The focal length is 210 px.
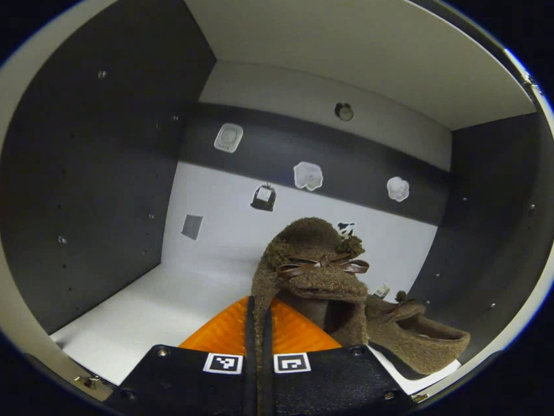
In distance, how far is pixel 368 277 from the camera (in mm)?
331

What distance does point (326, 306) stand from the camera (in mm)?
145

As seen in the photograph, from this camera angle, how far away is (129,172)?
0.19 meters

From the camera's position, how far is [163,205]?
0.30 meters

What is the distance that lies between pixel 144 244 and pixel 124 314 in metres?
0.13

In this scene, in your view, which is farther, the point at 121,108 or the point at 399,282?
the point at 399,282

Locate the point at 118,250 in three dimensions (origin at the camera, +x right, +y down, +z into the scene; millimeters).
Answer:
(-191, 60, 198)

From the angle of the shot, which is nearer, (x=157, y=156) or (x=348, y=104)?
(x=157, y=156)

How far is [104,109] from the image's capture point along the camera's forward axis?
0.11 m

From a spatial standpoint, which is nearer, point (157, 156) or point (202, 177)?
point (157, 156)

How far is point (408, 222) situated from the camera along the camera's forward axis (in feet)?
1.02

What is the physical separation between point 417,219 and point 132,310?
18.05 inches

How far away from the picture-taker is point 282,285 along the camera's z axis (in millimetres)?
131

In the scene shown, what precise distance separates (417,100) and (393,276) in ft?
1.18

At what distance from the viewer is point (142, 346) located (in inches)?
5.23

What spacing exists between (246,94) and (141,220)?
0.871 feet

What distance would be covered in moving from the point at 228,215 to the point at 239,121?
166 mm

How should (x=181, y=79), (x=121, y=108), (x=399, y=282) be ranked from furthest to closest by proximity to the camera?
(x=399, y=282) → (x=181, y=79) → (x=121, y=108)

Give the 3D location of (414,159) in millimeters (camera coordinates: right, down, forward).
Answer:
(236, -91, 294)

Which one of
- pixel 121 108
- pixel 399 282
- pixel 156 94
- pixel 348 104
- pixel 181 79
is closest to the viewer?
pixel 121 108

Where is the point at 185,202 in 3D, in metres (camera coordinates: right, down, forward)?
(-0.149, -0.010, 0.317)

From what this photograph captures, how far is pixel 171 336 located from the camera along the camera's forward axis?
167 mm

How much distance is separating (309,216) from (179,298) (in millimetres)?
239
